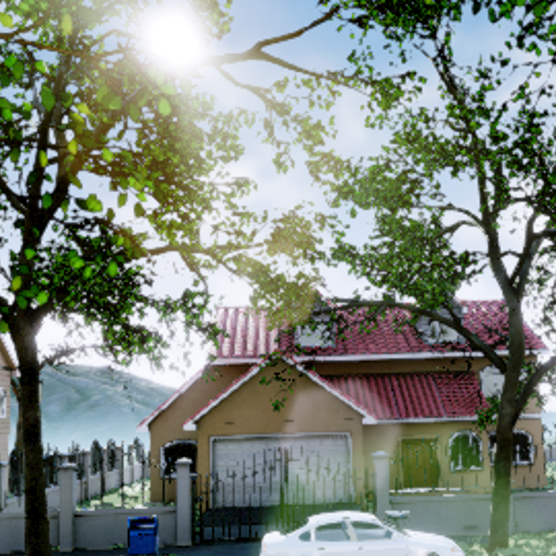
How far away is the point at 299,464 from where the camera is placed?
76.7 ft

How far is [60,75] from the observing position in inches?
610

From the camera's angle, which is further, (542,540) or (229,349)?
(229,349)

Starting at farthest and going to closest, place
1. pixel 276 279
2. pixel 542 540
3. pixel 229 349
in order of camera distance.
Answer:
pixel 229 349
pixel 276 279
pixel 542 540

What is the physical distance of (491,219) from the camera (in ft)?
62.2

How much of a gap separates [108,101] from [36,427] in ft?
45.3

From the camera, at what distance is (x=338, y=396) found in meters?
23.5

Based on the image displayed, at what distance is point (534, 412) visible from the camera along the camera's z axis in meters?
29.5

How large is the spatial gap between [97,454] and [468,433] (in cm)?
1918

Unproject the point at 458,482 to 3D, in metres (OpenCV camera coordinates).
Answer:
(7.67, 8.78, 26.79)

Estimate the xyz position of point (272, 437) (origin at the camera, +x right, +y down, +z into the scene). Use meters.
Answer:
(-0.15, 5.95, 23.60)

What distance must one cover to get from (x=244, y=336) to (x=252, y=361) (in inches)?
104

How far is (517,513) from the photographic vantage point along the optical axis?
742 inches

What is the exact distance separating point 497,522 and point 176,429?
16663mm

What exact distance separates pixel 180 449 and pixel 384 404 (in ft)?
30.8

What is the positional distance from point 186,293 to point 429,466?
1341 centimetres

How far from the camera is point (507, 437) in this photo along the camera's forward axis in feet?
54.9

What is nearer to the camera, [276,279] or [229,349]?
[276,279]

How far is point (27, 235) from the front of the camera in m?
17.3

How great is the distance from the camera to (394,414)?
27.3 meters

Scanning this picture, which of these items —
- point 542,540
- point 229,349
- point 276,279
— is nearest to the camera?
point 542,540

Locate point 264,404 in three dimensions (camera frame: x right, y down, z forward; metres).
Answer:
(-0.45, 4.76, 23.77)
